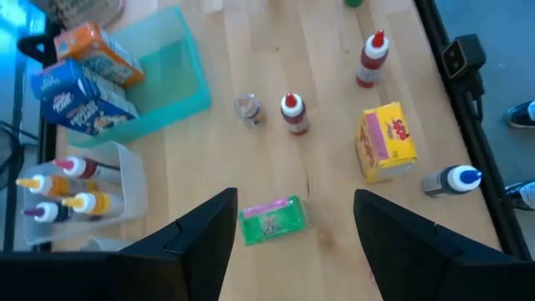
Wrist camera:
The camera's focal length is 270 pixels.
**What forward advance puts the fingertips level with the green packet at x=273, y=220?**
Roughly 0.157 metres.

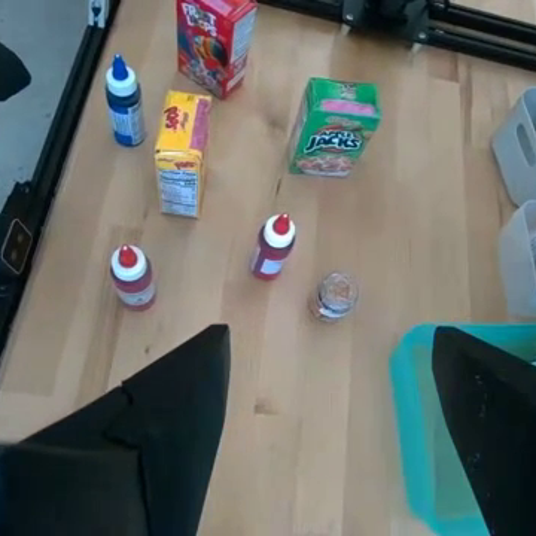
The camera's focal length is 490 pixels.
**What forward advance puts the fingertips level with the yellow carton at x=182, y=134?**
Roughly 0.338 metres.

